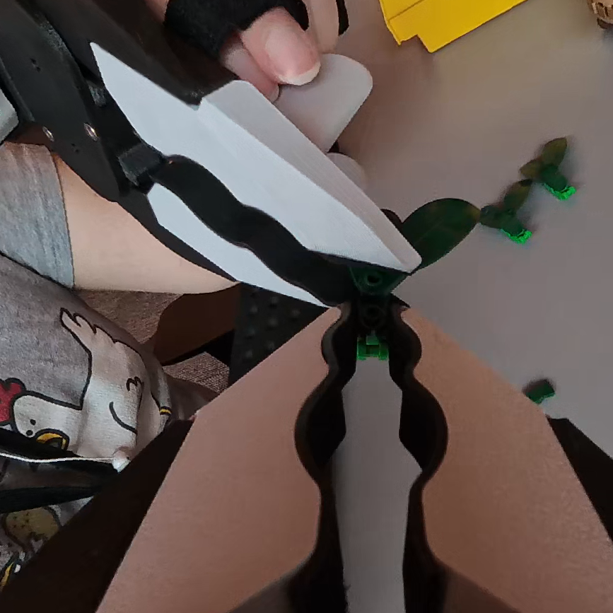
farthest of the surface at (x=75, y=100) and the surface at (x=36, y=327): the surface at (x=36, y=327)
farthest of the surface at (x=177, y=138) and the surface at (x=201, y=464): the surface at (x=177, y=138)
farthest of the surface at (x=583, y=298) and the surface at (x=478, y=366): the surface at (x=583, y=298)
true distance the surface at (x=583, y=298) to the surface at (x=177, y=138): 10.0 in
